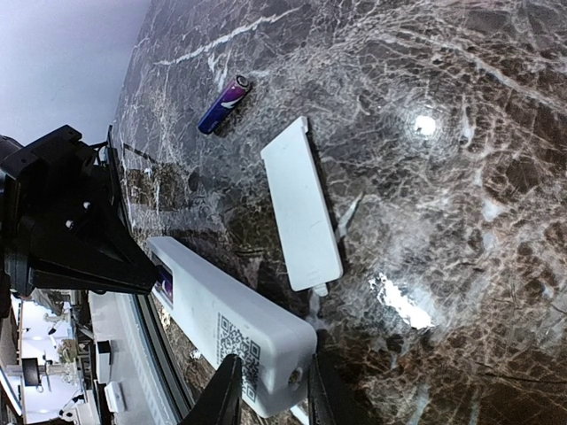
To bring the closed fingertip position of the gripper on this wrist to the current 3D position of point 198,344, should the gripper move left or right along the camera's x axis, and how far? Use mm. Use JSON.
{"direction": "left", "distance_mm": 35}

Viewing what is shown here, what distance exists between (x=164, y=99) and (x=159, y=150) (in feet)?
0.176

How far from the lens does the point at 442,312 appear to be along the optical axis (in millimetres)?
68

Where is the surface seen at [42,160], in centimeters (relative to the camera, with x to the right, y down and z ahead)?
(-11.9, -2.7, 12.3)

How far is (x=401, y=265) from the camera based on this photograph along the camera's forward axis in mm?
79

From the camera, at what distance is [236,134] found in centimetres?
15.3

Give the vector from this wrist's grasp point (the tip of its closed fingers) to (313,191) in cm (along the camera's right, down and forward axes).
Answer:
(1.3, -5.9, 1.0)

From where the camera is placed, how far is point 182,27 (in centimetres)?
25.5

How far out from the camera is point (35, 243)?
123 millimetres

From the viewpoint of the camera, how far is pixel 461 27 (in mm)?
64

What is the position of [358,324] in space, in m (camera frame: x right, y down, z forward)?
(0.026, 0.035, 0.089)

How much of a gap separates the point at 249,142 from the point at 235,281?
0.065 metres

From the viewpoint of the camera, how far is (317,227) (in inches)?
3.96

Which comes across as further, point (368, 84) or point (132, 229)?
point (132, 229)

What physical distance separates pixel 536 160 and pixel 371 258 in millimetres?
54

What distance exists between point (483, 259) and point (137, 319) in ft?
1.063

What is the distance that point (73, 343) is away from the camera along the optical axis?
95.70 inches

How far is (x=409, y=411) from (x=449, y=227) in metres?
0.055

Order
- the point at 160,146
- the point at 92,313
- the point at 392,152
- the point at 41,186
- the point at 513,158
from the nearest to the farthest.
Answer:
1. the point at 513,158
2. the point at 392,152
3. the point at 41,186
4. the point at 160,146
5. the point at 92,313

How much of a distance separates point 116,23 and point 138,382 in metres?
0.630

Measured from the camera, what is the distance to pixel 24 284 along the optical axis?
0.137 meters

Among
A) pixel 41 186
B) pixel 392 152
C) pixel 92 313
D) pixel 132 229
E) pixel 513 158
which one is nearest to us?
pixel 513 158

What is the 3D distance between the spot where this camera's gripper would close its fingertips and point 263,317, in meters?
0.018

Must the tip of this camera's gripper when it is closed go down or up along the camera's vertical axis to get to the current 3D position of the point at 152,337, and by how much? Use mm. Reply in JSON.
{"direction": "down", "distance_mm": 65}

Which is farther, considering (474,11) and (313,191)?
(313,191)

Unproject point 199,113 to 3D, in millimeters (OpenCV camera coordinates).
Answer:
(-51, -67, 193)

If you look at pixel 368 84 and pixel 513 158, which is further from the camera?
pixel 368 84
